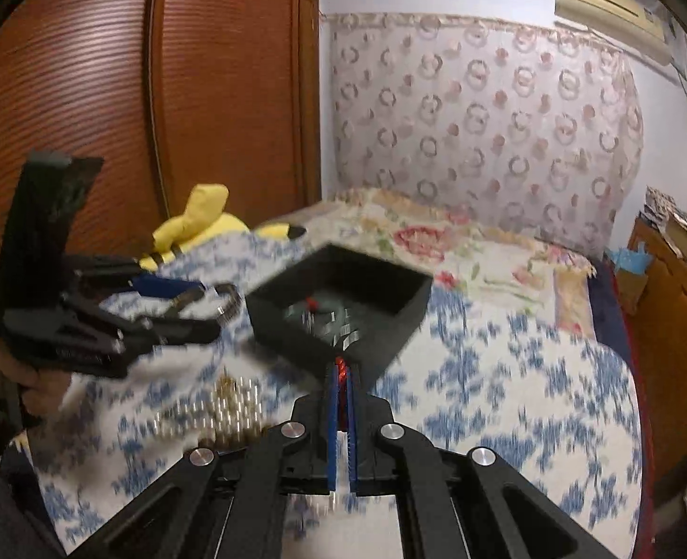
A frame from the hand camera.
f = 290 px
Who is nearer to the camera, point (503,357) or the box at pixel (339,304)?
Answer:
point (503,357)
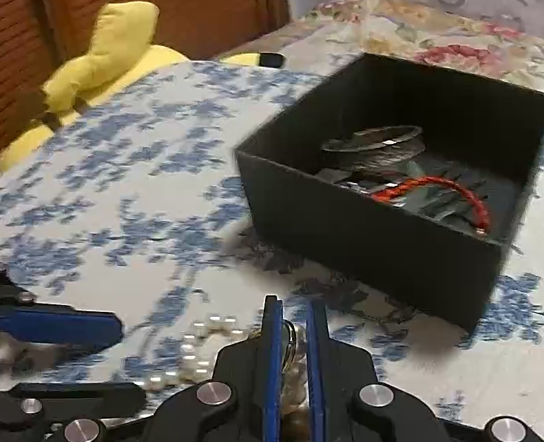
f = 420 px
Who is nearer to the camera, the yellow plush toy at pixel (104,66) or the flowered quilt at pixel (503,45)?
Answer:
yellow plush toy
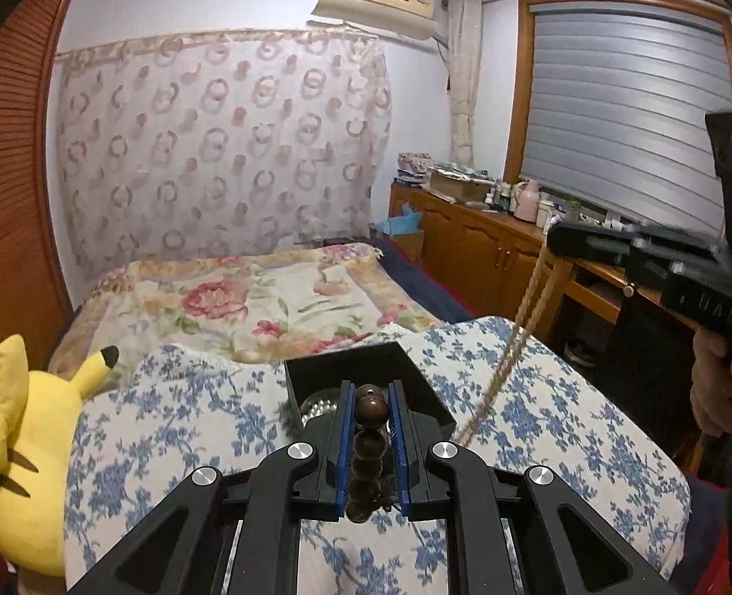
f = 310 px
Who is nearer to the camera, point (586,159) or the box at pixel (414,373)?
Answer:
box at pixel (414,373)
